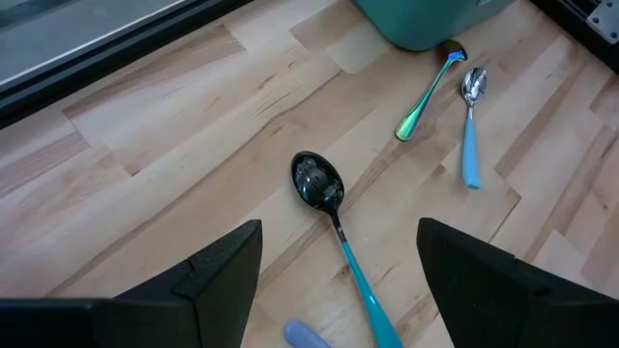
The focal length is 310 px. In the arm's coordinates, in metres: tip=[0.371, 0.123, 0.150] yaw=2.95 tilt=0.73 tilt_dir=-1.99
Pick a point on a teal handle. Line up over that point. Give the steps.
Teal handle: pixel (471, 178)
Spot straight below the gripper: (286, 268)
Offset right in the image ≈ 0.178 m
Offset up in the image ≈ 0.086 m
Image right, in the arm's axes = (cos(yaw), sin(yaw)) = (cos(2.95), sin(2.95)) = (-0.982, 0.190)
Image up, in the arm's axes = (-sin(yaw), cos(yaw)) = (-0.190, -0.982)
Move = offset right * image right + offset up * image up = 0.178 * (-0.982, 0.190) + 0.086 * (-0.190, -0.982) = (-0.191, -0.051) m
Target = tip + move = (0.371, 0.123) + (-0.191, -0.051) = (0.180, 0.072) m
Length of the move = sqrt((-0.191)^2 + (-0.051)^2) = 0.198 m
Lined up before moving (within 0.02 m)? 0.198 >= 0.02, so no
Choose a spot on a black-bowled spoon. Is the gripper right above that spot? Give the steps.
Black-bowled spoon: pixel (316, 180)
Spot straight below the gripper: (286, 268)
Offset right in the image ≈ 0.022 m
Offset up in the image ≈ 0.075 m
Image right, in the arm's axes = (cos(yaw), sin(yaw)) = (cos(2.95), sin(2.95)) = (-0.982, 0.190)
Image up, in the arm's axes = (-sin(yaw), cos(yaw)) = (-0.190, -0.982)
Move = offset right * image right + offset up * image up = 0.022 * (-0.982, 0.190) + 0.075 * (-0.190, -0.982) = (-0.036, -0.069) m
Target = tip + move = (0.371, 0.123) + (-0.036, -0.069) = (0.335, 0.054) m
Length of the move = sqrt((-0.036)^2 + (-0.069)^2) = 0.078 m
Lined up (within 0.02 m)? 0.078 >= 0.02, so no
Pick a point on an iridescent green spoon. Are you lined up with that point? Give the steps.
Iridescent green spoon: pixel (456, 53)
Spot straight below the gripper: (286, 268)
Offset right in the image ≈ 0.194 m
Offset up in the image ≈ 0.248 m
Image right, in the arm's axes = (cos(yaw), sin(yaw)) = (cos(2.95), sin(2.95)) = (-0.982, 0.190)
Image up, in the arm's axes = (-sin(yaw), cos(yaw)) = (-0.190, -0.982)
Move = offset right * image right + offset up * image up = 0.194 * (-0.982, 0.190) + 0.248 * (-0.190, -0.982) = (-0.238, -0.207) m
Target = tip + move = (0.371, 0.123) + (-0.238, -0.207) = (0.133, -0.084) m
Length of the move = sqrt((-0.238)^2 + (-0.207)^2) = 0.315 m
Lined up (within 0.02 m)? 0.315 >= 0.02, so no
